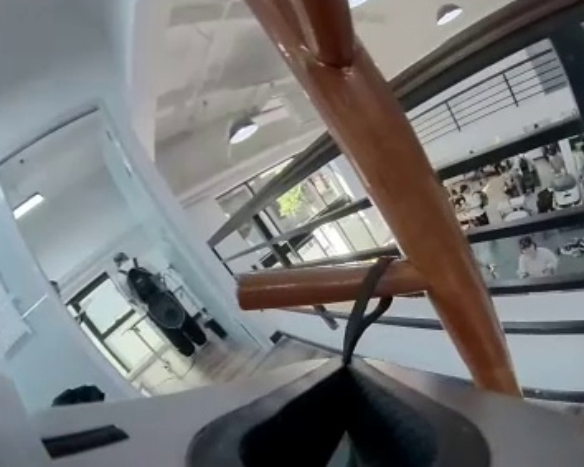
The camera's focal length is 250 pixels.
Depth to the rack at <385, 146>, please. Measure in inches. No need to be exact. 3 in
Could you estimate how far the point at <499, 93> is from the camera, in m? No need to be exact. 3.35 m
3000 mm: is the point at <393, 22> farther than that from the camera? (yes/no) Yes
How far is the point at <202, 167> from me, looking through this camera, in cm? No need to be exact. 479 cm
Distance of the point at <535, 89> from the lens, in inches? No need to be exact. 111 in
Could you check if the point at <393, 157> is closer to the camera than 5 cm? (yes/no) No
